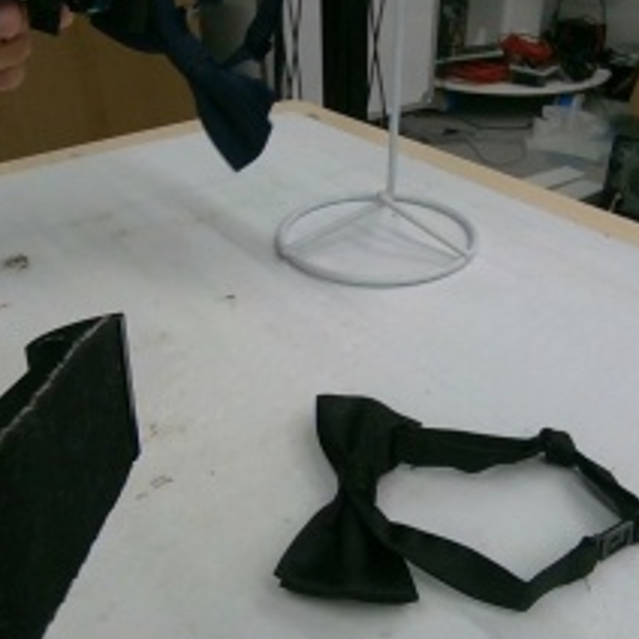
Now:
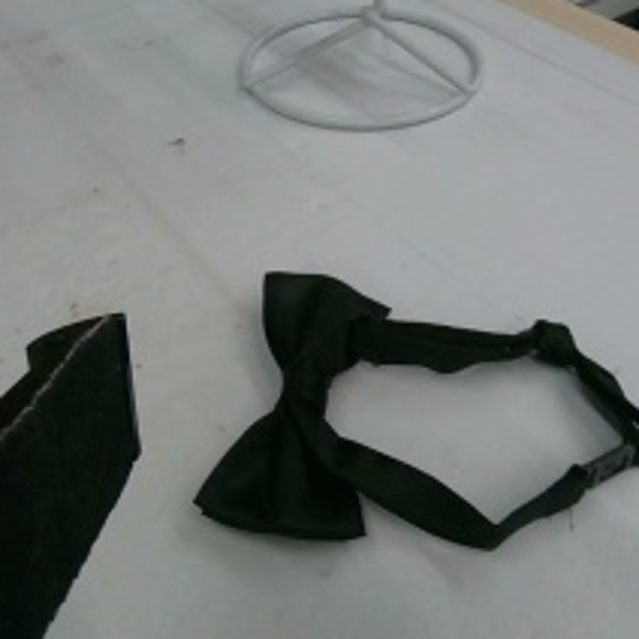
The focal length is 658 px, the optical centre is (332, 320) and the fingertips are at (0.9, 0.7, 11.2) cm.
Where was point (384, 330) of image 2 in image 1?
[420, 435]
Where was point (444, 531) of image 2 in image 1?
[484, 595]
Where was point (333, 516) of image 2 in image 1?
[390, 582]
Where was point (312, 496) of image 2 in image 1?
[371, 567]
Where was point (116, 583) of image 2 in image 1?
out of view
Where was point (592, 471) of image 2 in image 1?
[600, 543]
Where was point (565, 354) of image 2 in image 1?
[568, 454]
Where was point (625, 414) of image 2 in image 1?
[623, 499]
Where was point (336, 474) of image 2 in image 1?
[390, 548]
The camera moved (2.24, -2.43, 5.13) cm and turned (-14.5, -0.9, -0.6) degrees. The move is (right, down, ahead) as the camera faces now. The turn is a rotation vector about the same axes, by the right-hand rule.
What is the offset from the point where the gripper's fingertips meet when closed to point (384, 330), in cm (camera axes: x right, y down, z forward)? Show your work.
Same point in image 1: (420, 435)
Lens distortion: small
Without the rotation = (420, 435) rotated by (14.5, 0.9, 0.6) degrees = (429, 268)
Parallax in y = 268 − 330 = -62 px
Pixels from centre = 268 − 320 = -52 px
Depth = (focal length × move down − pixels from centre × move ahead) / parallax = (658 × (-2.43) − (-52) × 5.13) / (-62) = (-1598.94 − (-266.76)) / (-62) = -1332.18 / (-62) = 21.5 cm
Right of the camera = (x − centre x) × depth / focal length = (384 − 332) × 21.5 / 658 = 1.7 cm
Down from the camera = (y − centre y) × depth / focal length = (330 − 320) × 21.5 / 658 = 0.3 cm
Offset = (right, down, depth) − fingertips = (1.7, 0.3, 21.5) − (0.9, 0.7, 11.2) = (0.8, -0.4, 10.3) cm
Would the fingertips close on that exact spot? no
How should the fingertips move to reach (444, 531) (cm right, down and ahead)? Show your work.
Same point in image 1: (484, 595)
Lens distortion: small
Without the rotation = (484, 595) rotated by (14.5, 0.9, 0.6) degrees = (482, 417)
Parallax in y = 417 − 531 = -114 px
Pixels from centre = 417 − 320 = 97 px
Depth = (focal length × move down − pixels from centre × move ahead) / parallax = (658 × (-2.43) − 97 × 5.13) / (-114) = (-1598.94 − 497.61) / (-114) = -2096.55 / (-114) = 18.4 cm
Right of the camera = (x − centre x) × depth / focal length = (444 − 332) × 18.4 / 658 = 3.1 cm
Down from the camera = (y − centre y) × depth / focal length = (531 − 320) × 18.4 / 658 = 5.9 cm
Offset = (right, down, depth) − fingertips = (3.1, 5.9, 18.4) − (0.9, 0.7, 11.2) = (2.2, 5.2, 7.2) cm
Would the fingertips close on that exact spot? no
